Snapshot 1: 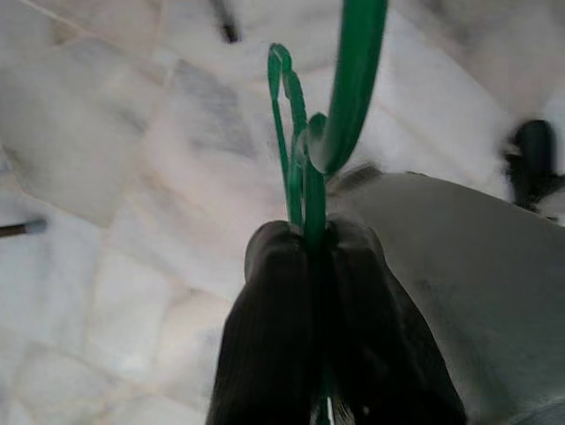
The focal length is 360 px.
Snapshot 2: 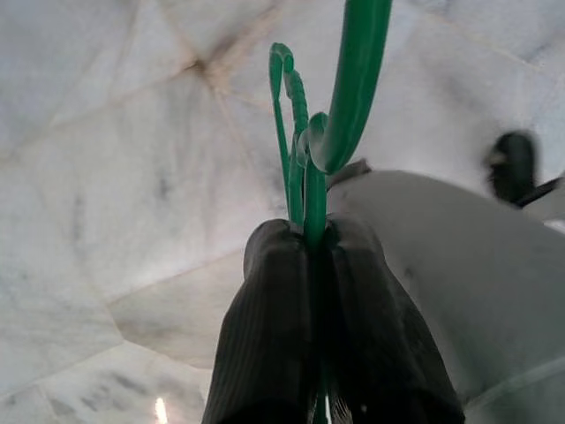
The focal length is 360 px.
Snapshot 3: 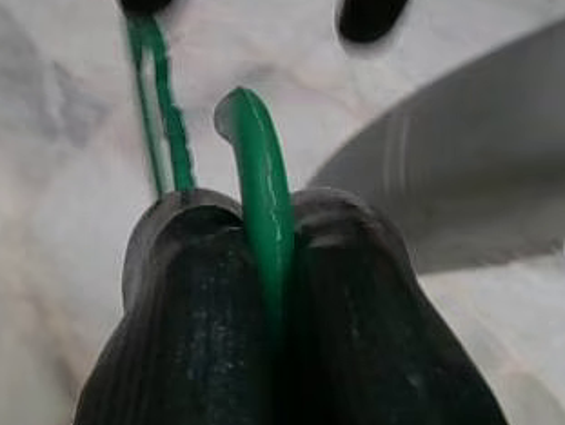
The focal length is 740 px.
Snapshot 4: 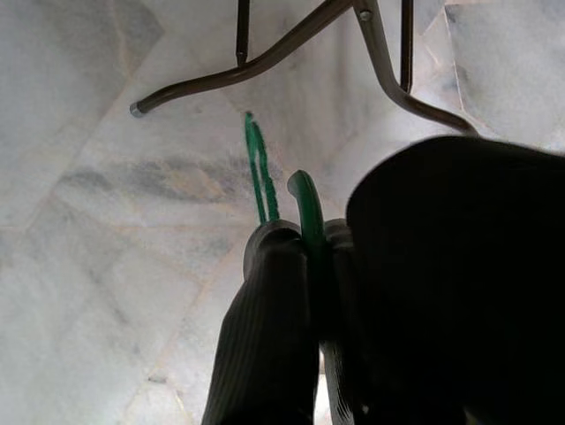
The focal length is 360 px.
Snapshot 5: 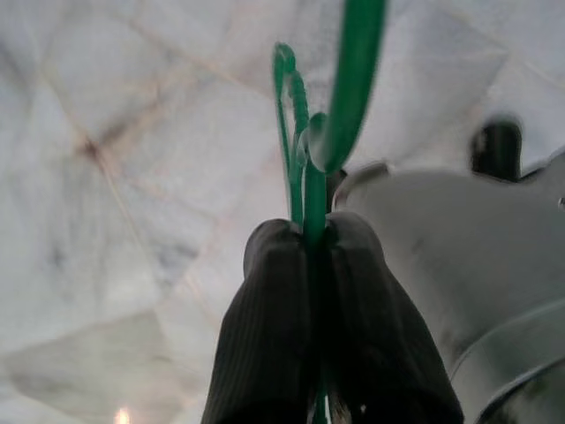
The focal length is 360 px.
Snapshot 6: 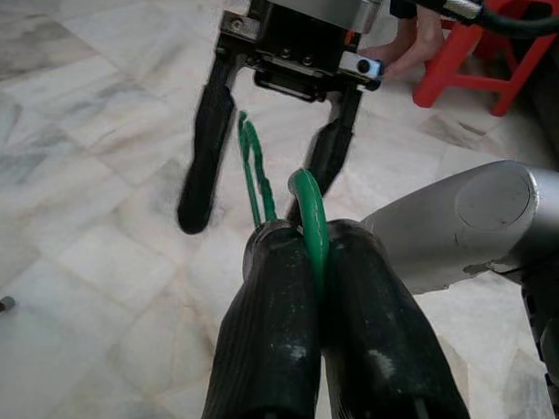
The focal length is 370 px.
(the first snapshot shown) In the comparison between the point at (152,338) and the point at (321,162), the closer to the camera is the point at (321,162).
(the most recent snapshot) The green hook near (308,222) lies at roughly 81 millimeters from the camera.
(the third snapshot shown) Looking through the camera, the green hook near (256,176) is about 81 millimeters away.
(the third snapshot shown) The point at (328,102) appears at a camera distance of 1034 millimeters.
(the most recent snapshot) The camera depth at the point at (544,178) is 258 millimeters.
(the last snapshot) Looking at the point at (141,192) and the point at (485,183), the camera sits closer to the point at (485,183).
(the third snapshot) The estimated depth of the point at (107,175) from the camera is 917 millimeters.
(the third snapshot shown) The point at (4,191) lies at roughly 885 millimeters from the camera.
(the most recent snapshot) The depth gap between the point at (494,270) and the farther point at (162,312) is 578 millimeters.
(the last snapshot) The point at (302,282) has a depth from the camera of 66 millimeters.
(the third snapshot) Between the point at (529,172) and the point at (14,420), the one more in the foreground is the point at (529,172).
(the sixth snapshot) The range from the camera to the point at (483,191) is 278 millimeters.
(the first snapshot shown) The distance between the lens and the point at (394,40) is 571 millimeters.
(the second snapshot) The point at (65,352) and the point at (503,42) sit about 951 millimeters from each other.
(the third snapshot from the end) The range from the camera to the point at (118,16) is 646 millimeters.
